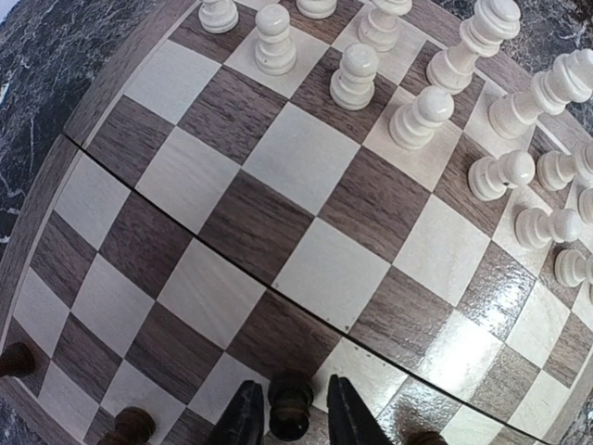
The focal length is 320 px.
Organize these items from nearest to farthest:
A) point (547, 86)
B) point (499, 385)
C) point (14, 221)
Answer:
point (547, 86) → point (499, 385) → point (14, 221)

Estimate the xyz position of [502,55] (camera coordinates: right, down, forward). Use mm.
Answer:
(98, -77, 109)

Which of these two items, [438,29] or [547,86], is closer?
[547,86]

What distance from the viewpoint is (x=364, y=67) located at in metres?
0.083

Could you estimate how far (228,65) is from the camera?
110 millimetres

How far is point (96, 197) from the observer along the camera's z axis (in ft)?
0.356

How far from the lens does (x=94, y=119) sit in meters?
0.111

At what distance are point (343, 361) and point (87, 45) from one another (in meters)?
0.209

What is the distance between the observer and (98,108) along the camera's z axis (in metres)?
0.111

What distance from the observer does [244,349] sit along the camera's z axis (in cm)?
10.4

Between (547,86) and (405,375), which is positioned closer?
(547,86)

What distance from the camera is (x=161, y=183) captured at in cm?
10.8

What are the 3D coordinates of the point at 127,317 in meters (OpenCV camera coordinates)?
(-0.061, 0.035, 0.106)

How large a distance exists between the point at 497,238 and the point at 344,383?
7.8 centimetres

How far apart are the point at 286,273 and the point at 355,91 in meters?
0.065

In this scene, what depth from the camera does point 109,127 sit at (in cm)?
11.0

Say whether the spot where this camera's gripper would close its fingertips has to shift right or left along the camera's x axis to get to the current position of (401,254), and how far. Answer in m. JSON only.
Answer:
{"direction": "right", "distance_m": 0.036}

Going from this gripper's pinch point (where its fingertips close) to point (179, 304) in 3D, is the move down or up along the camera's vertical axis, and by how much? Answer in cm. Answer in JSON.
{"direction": "up", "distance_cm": 2.5}

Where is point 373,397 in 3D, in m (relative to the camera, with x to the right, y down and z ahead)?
(0.031, 0.063, 0.102)

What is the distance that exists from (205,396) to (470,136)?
0.141 meters

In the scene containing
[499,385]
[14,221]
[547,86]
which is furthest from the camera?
[14,221]

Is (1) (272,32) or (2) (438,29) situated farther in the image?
(2) (438,29)

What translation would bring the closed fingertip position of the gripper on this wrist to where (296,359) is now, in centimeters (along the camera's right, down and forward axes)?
(0.0, -0.7, 1.1)

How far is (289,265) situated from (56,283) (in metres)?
0.098

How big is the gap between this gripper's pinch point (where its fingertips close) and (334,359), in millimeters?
19

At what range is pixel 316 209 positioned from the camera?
4.18 inches

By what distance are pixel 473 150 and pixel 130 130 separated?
133 mm
